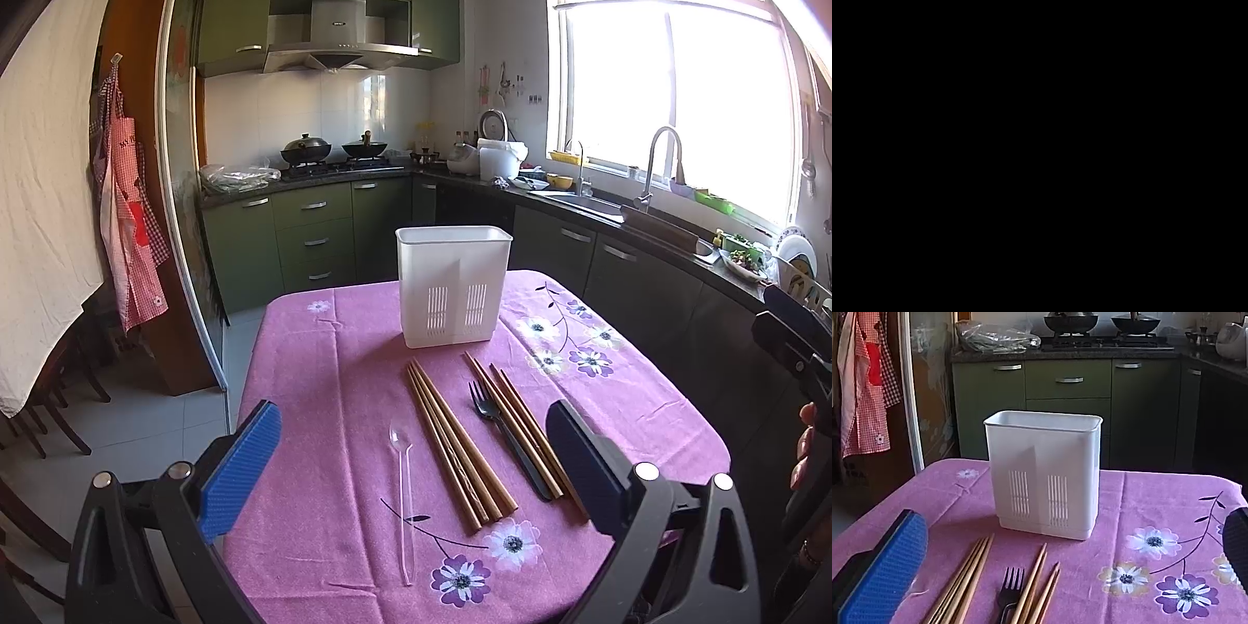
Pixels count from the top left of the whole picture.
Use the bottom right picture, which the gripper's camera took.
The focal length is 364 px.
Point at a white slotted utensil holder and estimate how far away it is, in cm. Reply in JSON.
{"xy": [1044, 474], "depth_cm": 44.2}
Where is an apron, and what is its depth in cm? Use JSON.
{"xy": [864, 373], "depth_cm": 123.5}
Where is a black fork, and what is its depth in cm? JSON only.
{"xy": [997, 621], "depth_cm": 31.9}
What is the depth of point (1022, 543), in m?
0.457
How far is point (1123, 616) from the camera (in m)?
0.327
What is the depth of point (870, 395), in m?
1.258
